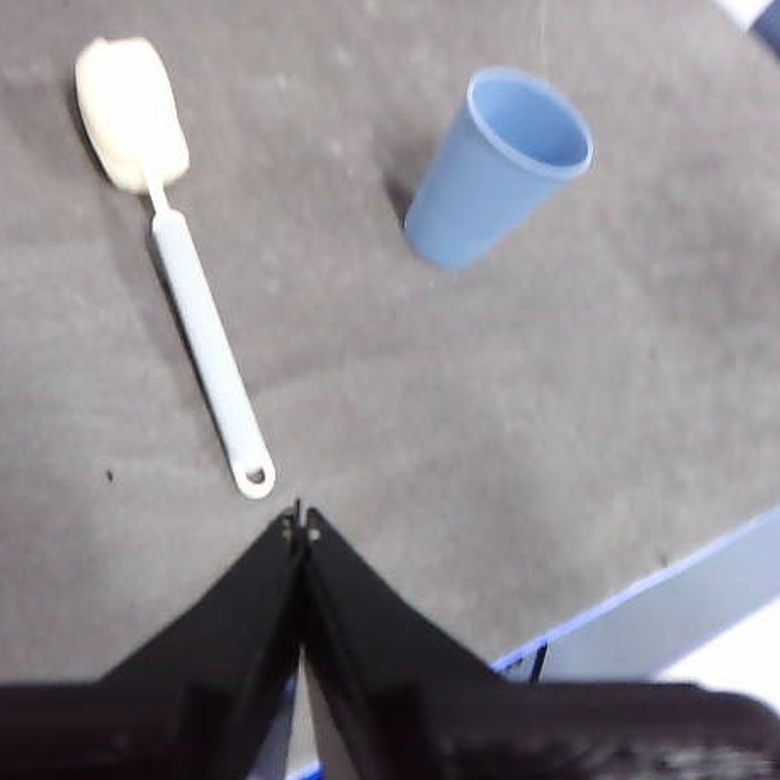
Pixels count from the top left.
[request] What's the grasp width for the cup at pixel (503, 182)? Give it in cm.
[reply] Looks like 6.7cm.
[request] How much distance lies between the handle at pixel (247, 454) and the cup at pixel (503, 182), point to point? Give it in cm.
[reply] Best guess: 20.7cm.
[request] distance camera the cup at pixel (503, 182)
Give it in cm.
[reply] About 42.8cm.
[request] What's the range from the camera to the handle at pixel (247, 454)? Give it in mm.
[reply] The depth is 385mm.
